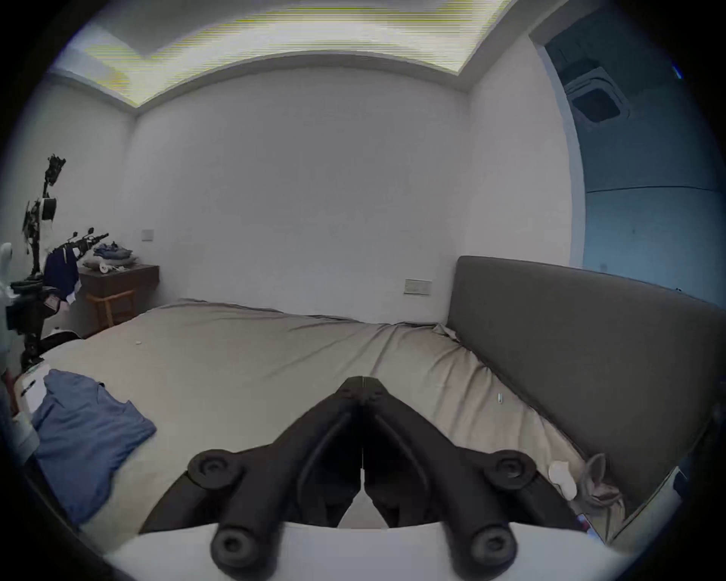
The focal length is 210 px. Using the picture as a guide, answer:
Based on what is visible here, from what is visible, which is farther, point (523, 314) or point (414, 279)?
point (414, 279)

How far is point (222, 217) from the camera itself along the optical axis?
1.205 m

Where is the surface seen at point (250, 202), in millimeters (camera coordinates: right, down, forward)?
(-729, -573, 1205)

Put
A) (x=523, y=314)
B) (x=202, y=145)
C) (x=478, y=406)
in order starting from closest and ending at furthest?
1. (x=478, y=406)
2. (x=523, y=314)
3. (x=202, y=145)

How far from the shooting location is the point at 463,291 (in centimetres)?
120.5

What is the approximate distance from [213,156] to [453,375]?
1.979 metres

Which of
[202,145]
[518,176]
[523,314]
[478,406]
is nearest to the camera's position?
[478,406]

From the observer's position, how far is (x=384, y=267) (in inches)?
52.77

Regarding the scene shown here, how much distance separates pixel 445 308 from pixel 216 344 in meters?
1.374

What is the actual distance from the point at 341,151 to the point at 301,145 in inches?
10.35

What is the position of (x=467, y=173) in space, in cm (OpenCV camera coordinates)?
(72.0, -80.6, 122.8)

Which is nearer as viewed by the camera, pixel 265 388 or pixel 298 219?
pixel 265 388

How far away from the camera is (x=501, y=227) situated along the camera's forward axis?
1.006 m

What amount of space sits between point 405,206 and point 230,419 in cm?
135.3

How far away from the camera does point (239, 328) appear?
99.9 cm

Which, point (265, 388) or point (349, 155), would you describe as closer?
point (265, 388)

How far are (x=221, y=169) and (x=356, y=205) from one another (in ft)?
3.299

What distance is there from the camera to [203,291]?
1.292m

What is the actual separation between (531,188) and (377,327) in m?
1.149

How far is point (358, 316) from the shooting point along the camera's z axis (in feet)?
4.570

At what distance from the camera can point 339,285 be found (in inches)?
53.03

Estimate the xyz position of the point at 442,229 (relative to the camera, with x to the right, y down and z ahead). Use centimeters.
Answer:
(51.9, -40.1, 130.5)

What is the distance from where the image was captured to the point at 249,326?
104.5 cm
